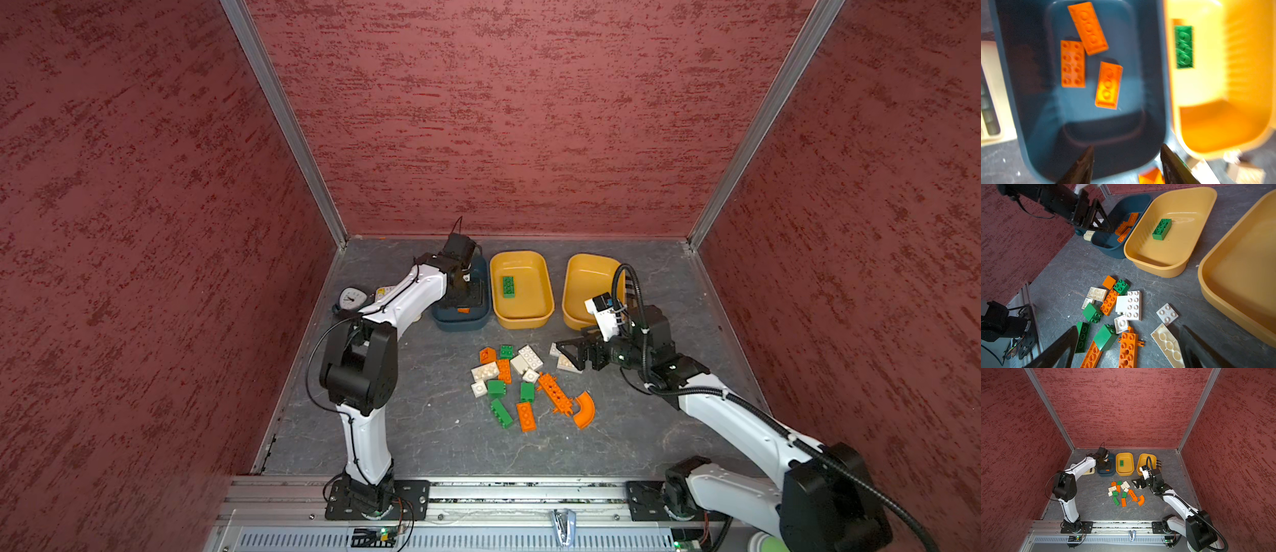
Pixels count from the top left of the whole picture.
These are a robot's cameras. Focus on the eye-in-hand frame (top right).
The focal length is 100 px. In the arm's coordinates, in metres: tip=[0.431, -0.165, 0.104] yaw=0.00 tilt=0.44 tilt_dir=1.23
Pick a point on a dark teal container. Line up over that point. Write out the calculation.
Dark teal container: at (1028, 95)
Going straight down, the gripper lands at: (1119, 119)
Error right in the image ≈ -0.105 m
Error up in the image ≈ 0.045 m
Image right, in the arm's axes = (cos(yaw), sin(yaw)) = (cos(0.00), sin(0.00)) = (1.000, 0.000)
Image up, in the arm's axes = (-sin(yaw), cos(yaw)) = (0.000, 1.000)
Move = error right * image right + error up * image up = -0.105 * (1.000, 0.000) + 0.045 * (0.000, 1.000) = (-0.105, 0.045) m
New position = tip + move = (0.431, -0.165) + (-0.105, 0.045) = (0.326, -0.120) m
Distance to move = sqrt((-0.105)^2 + 0.045^2) = 0.114 m
Lined up before moving (within 0.02 m)? 0.114 >= 0.02, so no
